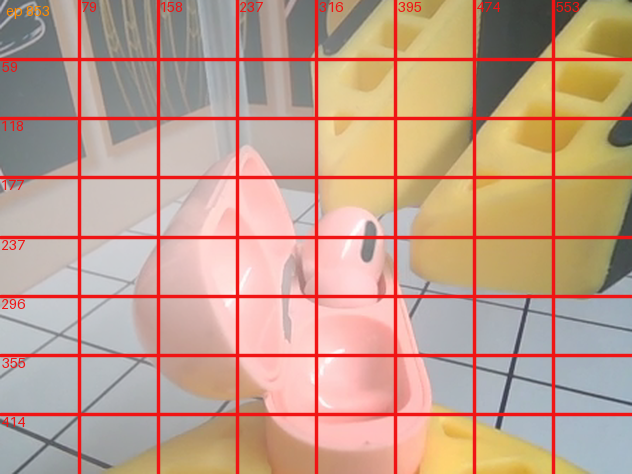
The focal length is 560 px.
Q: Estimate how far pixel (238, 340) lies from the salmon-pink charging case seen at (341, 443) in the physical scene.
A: 17 mm
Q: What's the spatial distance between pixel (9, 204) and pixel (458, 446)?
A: 608 mm
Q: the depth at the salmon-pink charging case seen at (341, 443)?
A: 63 mm
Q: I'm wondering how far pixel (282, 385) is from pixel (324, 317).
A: 16 mm
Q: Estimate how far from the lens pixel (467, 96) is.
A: 137 mm
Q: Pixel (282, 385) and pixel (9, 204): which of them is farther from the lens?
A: pixel (9, 204)
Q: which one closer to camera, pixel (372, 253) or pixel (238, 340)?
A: pixel (238, 340)
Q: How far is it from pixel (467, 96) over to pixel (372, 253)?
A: 62 mm
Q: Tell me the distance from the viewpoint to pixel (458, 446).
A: 73 mm
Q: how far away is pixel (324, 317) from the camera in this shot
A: 85 mm
